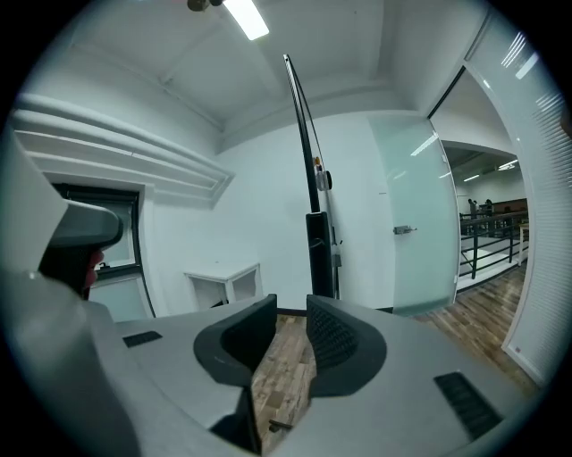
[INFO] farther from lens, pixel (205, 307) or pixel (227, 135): pixel (227, 135)
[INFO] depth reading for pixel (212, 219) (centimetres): 200
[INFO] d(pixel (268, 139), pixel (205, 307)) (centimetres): 257
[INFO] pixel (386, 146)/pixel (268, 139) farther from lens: pixel (268, 139)
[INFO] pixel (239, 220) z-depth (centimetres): 182
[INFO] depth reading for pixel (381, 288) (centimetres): 125
